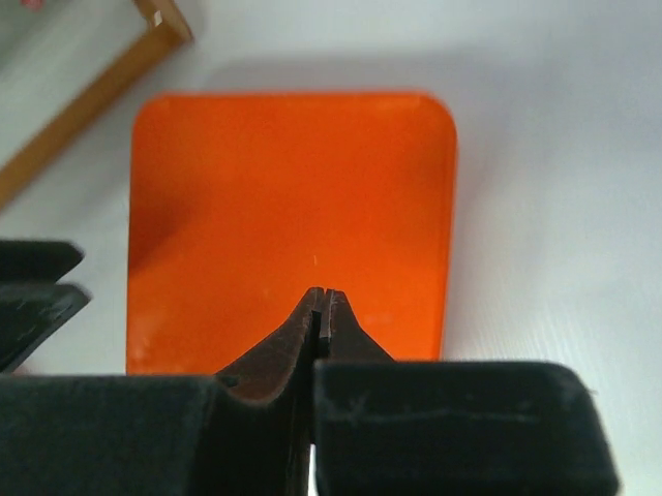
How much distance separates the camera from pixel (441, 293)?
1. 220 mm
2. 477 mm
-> 1
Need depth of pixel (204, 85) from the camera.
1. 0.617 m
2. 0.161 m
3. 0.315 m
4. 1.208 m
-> 3
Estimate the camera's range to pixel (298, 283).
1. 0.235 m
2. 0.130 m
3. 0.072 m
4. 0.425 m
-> 1
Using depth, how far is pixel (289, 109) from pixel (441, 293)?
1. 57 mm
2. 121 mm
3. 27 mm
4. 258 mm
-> 2
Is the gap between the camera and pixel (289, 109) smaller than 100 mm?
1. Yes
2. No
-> 2
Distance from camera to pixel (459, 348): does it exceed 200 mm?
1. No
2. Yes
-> 2
